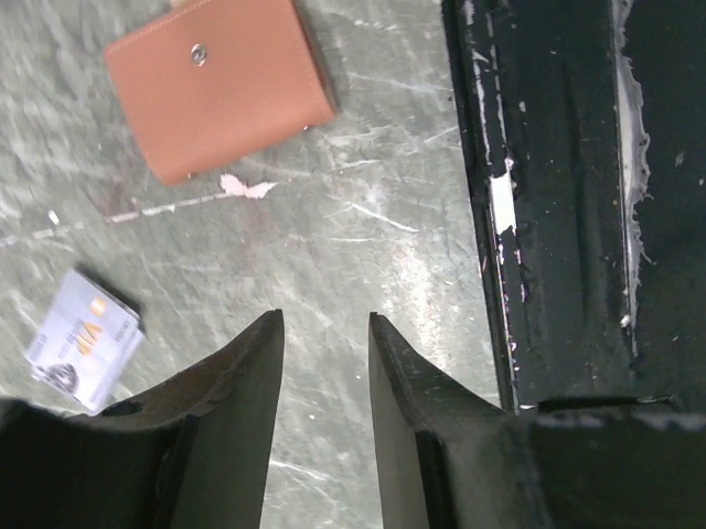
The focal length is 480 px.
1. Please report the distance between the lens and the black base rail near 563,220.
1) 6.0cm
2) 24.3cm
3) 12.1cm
2
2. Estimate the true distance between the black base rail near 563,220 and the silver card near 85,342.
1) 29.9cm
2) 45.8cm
1
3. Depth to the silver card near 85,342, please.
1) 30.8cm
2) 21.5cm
1
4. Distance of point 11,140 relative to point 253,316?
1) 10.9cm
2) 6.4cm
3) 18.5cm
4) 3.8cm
3
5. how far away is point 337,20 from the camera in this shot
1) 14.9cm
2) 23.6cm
2
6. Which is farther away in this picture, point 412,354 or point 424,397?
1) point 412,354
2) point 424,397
1
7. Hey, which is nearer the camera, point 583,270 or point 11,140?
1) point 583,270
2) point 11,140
1
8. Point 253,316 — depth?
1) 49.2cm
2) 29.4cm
2
